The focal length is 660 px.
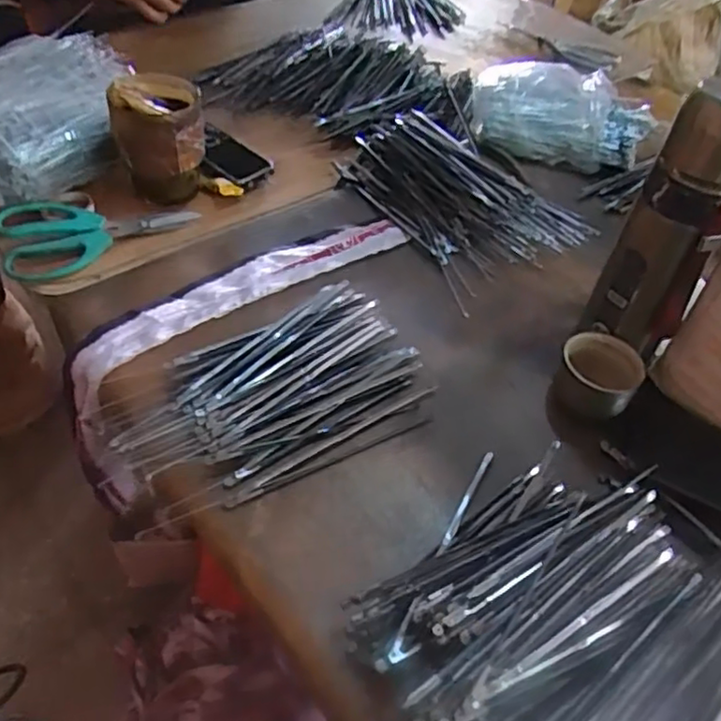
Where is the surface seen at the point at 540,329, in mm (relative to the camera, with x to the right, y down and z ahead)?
(167, -29, 611)

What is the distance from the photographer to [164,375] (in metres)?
0.53

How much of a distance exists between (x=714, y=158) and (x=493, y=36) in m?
0.79

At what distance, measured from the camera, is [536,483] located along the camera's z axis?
19.03 inches

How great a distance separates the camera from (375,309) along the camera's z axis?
0.60 meters

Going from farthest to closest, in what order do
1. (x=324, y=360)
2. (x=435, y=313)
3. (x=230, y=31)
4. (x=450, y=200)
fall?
(x=230, y=31) > (x=450, y=200) > (x=435, y=313) > (x=324, y=360)

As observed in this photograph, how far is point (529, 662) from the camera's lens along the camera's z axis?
0.37m

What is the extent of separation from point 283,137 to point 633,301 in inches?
19.24

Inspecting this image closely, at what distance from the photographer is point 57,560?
41.79 inches

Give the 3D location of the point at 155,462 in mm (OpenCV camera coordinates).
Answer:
(-147, 73, 475)

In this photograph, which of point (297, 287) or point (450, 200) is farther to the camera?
point (450, 200)

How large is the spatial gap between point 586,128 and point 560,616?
23.69 inches

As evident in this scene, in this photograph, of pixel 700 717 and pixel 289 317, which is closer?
pixel 700 717

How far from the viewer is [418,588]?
411mm

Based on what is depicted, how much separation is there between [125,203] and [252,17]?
524 millimetres

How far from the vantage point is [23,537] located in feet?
3.53

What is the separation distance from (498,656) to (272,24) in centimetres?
97.0

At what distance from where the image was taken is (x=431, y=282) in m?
0.65

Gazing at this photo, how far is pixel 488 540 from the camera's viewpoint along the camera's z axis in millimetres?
442

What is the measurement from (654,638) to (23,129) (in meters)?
0.69

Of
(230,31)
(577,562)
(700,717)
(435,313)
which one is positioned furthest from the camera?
(230,31)

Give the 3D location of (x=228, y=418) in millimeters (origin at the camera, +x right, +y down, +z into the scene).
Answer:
(-100, 44, 502)

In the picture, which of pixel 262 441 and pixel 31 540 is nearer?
pixel 262 441
